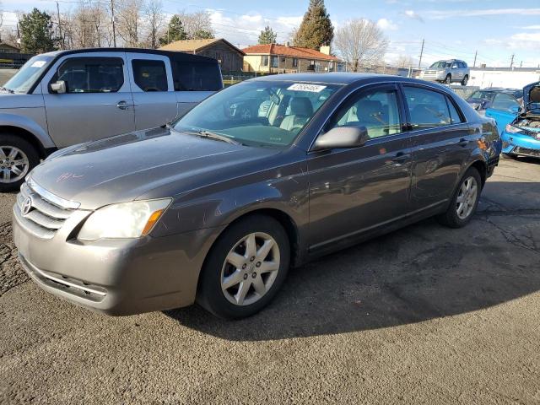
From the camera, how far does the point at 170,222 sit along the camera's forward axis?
2.53 metres

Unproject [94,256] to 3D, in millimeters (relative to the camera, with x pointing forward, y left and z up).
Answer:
(2439, 978, -302)

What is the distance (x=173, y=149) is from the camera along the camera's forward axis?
3.26 meters

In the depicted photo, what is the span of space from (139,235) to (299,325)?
1.29m

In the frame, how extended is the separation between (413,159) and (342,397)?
8.13ft

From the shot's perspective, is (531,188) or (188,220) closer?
(188,220)

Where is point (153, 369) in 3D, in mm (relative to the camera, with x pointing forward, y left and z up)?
(2551, 674, -973)

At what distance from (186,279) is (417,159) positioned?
8.56 feet

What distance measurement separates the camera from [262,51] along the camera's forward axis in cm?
6731

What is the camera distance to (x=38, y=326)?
9.52 ft

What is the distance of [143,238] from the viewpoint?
2461 mm

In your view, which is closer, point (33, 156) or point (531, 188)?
point (33, 156)

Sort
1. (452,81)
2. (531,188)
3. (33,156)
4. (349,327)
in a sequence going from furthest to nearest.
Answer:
(452,81) > (531,188) > (33,156) > (349,327)

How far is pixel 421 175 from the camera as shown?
14.1 ft

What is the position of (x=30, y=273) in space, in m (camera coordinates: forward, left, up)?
(2.82, 1.54, -0.46)

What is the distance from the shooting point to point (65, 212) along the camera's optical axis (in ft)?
8.52

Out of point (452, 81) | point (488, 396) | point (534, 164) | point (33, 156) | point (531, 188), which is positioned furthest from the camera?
point (452, 81)

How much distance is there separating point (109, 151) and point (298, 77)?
190 centimetres

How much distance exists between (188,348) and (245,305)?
0.50 metres

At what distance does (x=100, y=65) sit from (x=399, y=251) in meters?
4.96

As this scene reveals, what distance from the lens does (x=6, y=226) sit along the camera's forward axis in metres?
4.60

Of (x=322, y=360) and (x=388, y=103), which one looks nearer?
(x=322, y=360)

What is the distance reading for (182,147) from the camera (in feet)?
10.9
